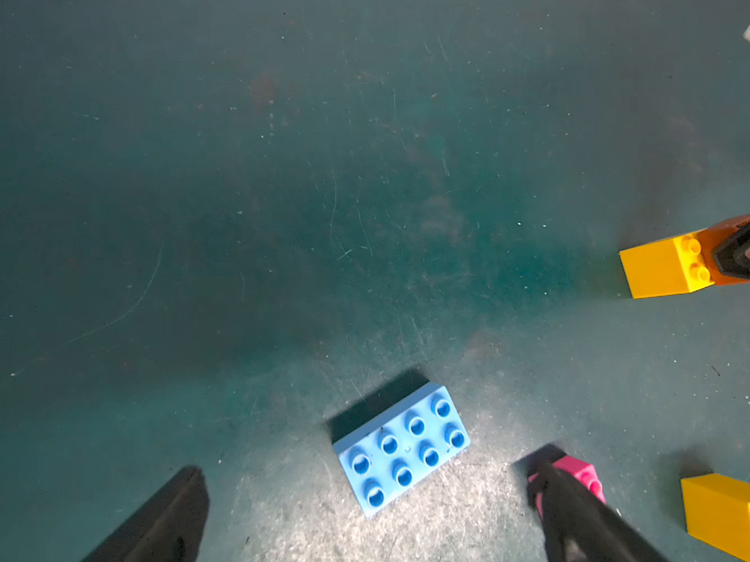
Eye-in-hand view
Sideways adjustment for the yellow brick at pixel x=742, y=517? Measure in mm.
It comes to 209 millimetres right.
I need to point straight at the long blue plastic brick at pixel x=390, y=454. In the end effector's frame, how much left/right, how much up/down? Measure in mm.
The gripper should go 8 millimetres right and 61 millimetres down.
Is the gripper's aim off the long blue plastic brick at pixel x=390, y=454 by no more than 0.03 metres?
No
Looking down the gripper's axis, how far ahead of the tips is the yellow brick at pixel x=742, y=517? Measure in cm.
Approximately 7 centimetres.
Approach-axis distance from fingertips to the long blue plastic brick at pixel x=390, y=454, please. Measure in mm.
I'd say 63 millimetres.
